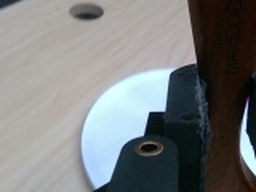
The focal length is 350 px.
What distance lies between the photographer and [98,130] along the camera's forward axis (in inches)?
14.01

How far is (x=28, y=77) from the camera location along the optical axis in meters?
0.421

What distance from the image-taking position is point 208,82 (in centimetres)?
9.5

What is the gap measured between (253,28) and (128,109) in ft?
0.987

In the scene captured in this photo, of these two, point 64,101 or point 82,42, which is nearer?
point 64,101

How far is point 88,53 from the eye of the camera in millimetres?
460

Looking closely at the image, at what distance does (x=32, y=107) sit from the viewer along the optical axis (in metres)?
0.388

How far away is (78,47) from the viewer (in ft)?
1.534

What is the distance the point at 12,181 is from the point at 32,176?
0.016 metres

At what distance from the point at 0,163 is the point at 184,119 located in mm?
294

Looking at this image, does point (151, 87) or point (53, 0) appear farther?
point (53, 0)

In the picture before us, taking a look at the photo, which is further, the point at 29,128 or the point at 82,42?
the point at 82,42

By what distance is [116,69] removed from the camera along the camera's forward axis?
0.442m

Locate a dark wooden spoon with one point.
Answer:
(232, 41)

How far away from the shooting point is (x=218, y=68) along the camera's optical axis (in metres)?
0.092

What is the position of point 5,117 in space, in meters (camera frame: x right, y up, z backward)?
(-0.119, -0.021, -0.377)

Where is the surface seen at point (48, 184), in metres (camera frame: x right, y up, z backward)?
(-0.066, -0.076, -0.325)
